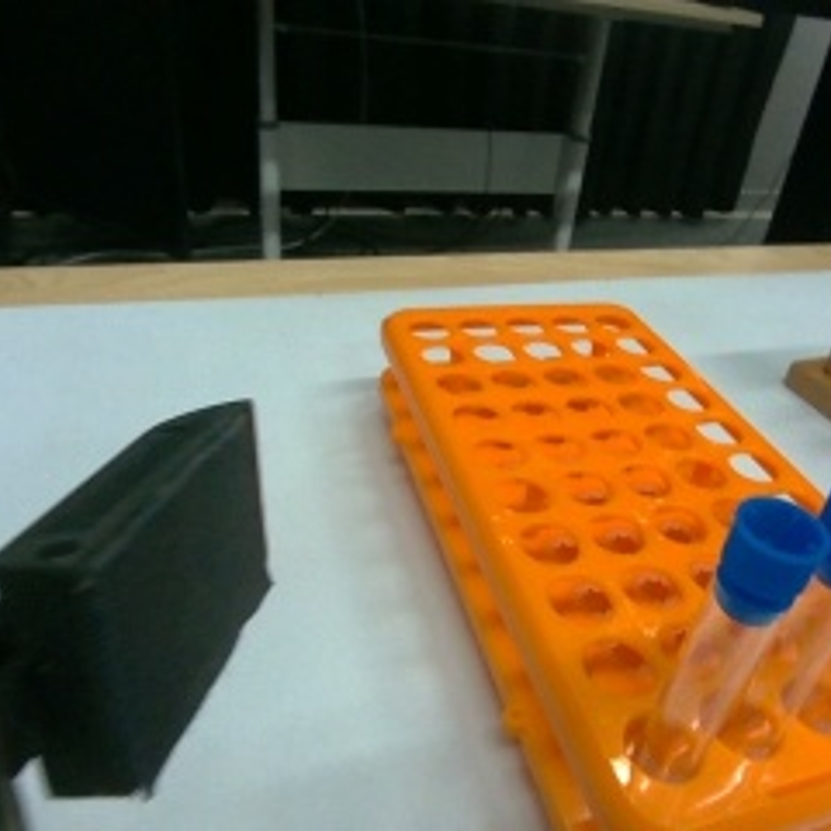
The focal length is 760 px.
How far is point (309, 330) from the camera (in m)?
0.41
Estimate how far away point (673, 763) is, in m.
0.17
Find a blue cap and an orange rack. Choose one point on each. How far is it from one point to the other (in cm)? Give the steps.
Blue cap: pixel (773, 548), depth ~ 13.3 cm
Orange rack: pixel (586, 458), depth ~ 26.1 cm
Difference across the image ~ 2.1 cm
Depth difference = 26.1 - 13.3 = 12.8 cm
Straight-line distance = sqrt(difference across the image**2 + depth difference**2) = sqrt(2.1**2 + 12.8**2) = 13.0 cm
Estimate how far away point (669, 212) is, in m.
2.75
